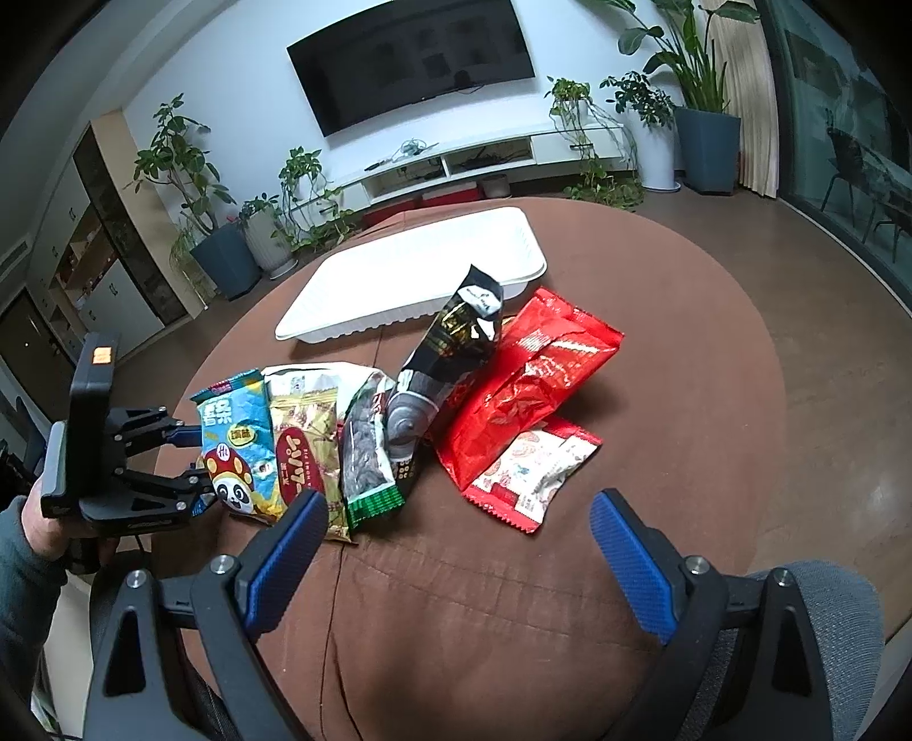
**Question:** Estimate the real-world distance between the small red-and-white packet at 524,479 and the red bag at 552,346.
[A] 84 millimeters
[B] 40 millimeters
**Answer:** A

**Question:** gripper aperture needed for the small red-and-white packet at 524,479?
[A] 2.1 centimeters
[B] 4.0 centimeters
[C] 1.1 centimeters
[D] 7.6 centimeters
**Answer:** B

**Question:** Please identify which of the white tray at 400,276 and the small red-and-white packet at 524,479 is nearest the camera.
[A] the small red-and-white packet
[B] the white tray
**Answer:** A

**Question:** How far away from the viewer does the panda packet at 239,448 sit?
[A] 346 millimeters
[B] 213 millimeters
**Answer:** B

